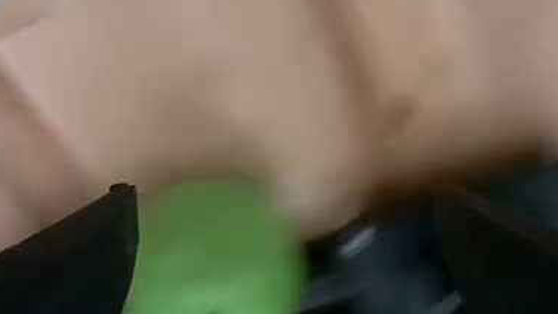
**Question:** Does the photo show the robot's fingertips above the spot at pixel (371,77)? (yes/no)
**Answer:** No

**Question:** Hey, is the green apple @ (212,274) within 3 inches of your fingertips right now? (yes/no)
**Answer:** No

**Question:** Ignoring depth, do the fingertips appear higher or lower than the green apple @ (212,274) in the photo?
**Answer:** Higher

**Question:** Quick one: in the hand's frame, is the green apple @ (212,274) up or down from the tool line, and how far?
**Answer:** Down: 3.0 inches

